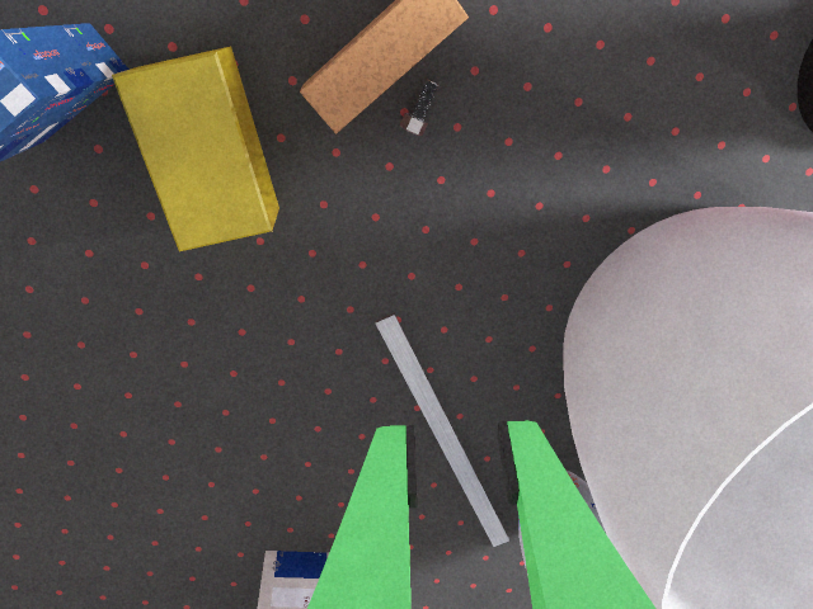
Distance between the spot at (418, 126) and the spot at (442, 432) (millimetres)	216
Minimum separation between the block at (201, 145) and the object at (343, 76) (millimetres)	32
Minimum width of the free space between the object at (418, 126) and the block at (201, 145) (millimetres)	79
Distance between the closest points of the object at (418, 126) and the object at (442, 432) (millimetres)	115
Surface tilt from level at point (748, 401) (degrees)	90
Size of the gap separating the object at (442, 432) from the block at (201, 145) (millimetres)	95
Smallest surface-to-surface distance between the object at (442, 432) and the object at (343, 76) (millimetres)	125
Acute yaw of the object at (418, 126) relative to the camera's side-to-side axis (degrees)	65
